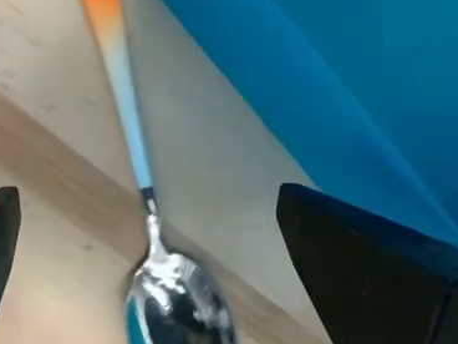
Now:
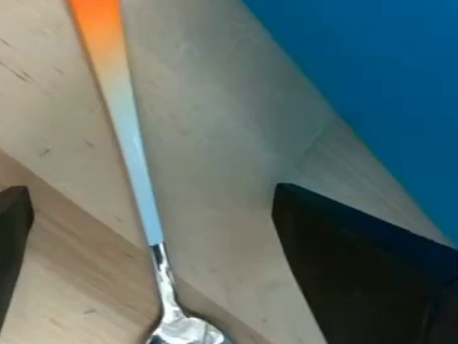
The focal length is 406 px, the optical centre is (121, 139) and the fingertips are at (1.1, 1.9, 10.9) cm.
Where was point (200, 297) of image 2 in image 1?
[182, 236]
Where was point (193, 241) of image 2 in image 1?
[176, 189]
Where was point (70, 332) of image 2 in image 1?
[69, 265]
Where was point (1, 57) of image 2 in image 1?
[17, 27]
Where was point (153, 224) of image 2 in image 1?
[143, 172]
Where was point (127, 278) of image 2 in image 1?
[120, 218]
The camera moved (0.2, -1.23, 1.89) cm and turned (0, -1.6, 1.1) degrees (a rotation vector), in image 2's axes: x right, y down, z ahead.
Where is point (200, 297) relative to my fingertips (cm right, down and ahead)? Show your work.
Match in image 1: (182, 236)
Lens distortion: small
Corrected for the turn = (182, 236) rotated by (0, 1.6, -1.1) degrees = (196, 235)
Parallax in y = 235 - 297 = -62 px
Pixels from centre = 235 - 139 = 96 px
Depth = (focal length * move down - pixels from centre * move ahead) / parallax = (406 * (-1.23) - 96 * 1.89) / (-62) = (-499.38 - 181.44) / (-62) = -680.82 / (-62) = 11.0 cm
Right of the camera = (x - centre x) * depth / focal length = (200 - 121) * 11.0 / 406 = 2.1 cm
Down from the camera = (y - centre y) * depth / focal length = (297 - 139) * 11.0 / 406 = 4.3 cm
From the fingertips = (right, down, depth) - fingertips = (2.1, 4.3, 11.0) - (1.1, 1.9, 10.9) = (1.0, 2.4, 0.1) cm
Between the fingers? no
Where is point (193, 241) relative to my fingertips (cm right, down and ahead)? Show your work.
Match in image 1: (176, 189)
Lens distortion: small
Corrected for the turn = (176, 189) rotated by (0, 1.6, -1.1) degrees = (189, 188)
Parallax in y = 188 - 241 = -53 px
Pixels from centre = 188 - 139 = 49 px
Depth = (focal length * move down - pixels from centre * move ahead) / parallax = (406 * (-1.23) - 49 * 1.89) / (-53) = (-499.38 - 92.61) / (-53) = -591.99 / (-53) = 11.2 cm
Right of the camera = (x - centre x) * depth / focal length = (193 - 121) * 11.2 / 406 = 2.0 cm
Down from the camera = (y - centre y) * depth / focal length = (241 - 139) * 11.2 / 406 = 2.8 cm
From the fingertips = (right, down, depth) - fingertips = (2.0, 2.8, 11.2) - (1.1, 1.9, 10.9) = (0.9, 0.9, 0.3) cm
Between the fingers? maybe
